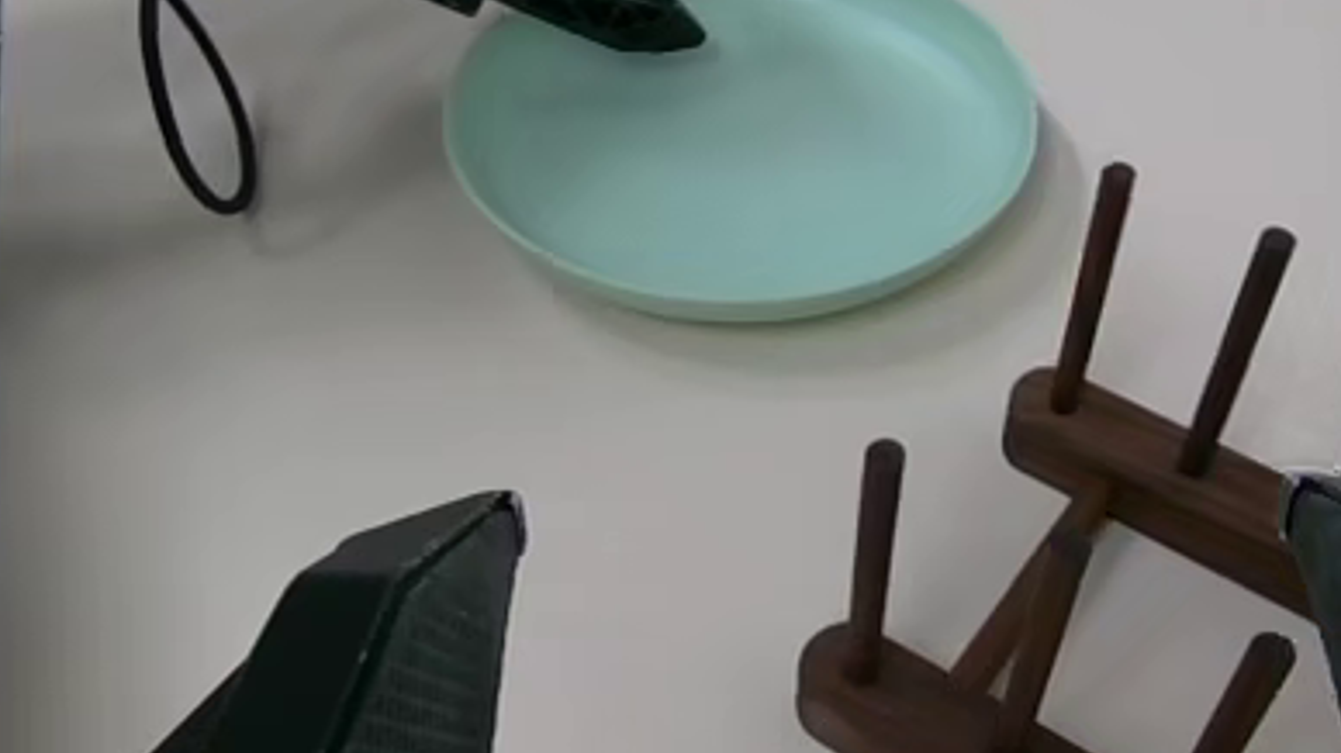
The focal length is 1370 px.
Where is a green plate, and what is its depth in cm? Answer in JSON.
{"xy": [793, 167], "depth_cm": 43.6}
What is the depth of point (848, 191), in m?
0.429
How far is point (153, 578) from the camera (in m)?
0.340
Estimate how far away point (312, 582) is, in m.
0.081
